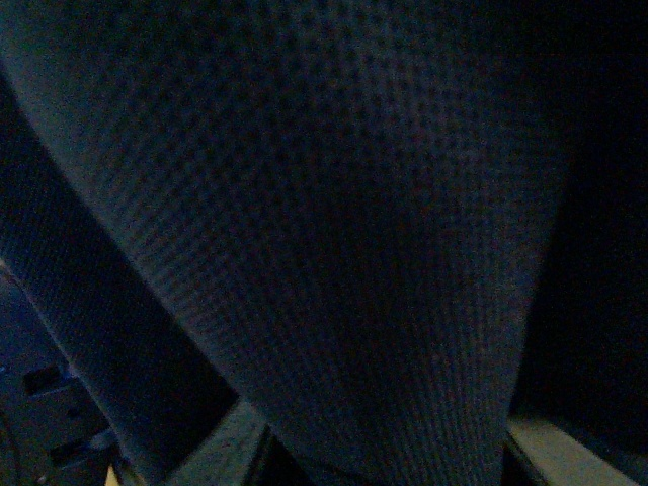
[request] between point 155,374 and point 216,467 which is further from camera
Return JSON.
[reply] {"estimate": "point 155,374"}
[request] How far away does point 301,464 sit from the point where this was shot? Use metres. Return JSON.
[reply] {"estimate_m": 0.066}
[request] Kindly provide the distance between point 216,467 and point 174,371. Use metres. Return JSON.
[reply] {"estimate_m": 0.034}
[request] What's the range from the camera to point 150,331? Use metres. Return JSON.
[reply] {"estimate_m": 0.085}
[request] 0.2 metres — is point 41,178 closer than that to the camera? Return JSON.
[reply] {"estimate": true}
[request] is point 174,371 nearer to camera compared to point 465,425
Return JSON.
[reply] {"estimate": false}
